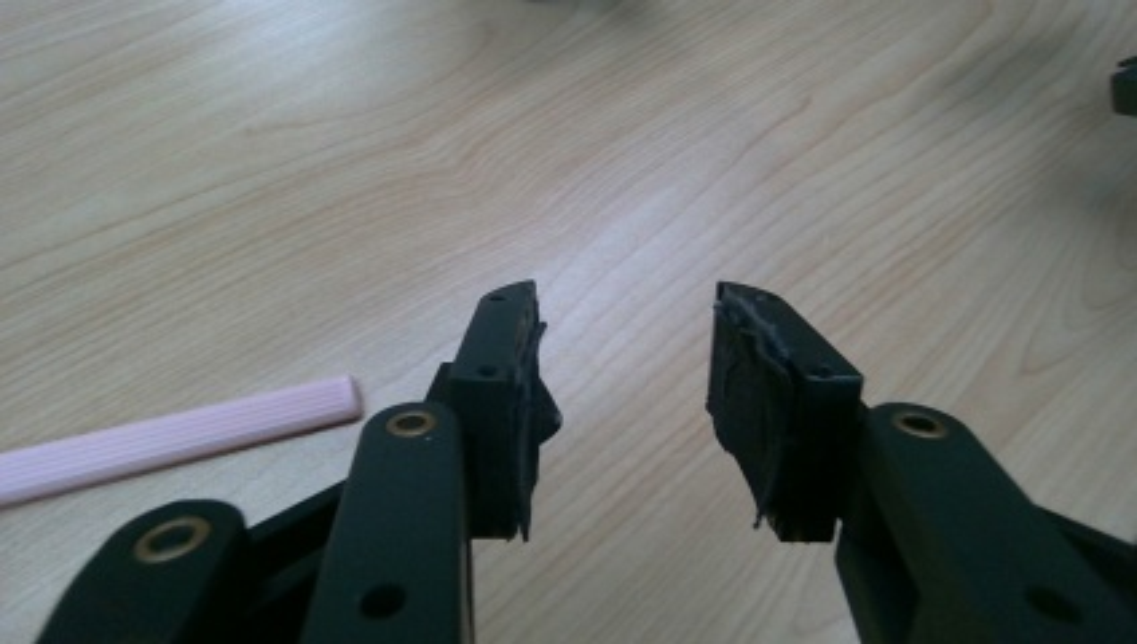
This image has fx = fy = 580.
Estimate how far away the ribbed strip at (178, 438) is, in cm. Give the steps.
Physical size ≈ 1.4 cm
Opposite edges: (172, 413), (184, 463)
Size in the image = √((184 - 172)² + (463 - 413)²) = 51 px
Depth = focal length · physical size / size in the image = 580 · 1.4 / 51 = 15.9 cm
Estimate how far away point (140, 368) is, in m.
0.159
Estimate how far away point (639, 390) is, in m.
0.179
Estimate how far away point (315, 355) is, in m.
0.168
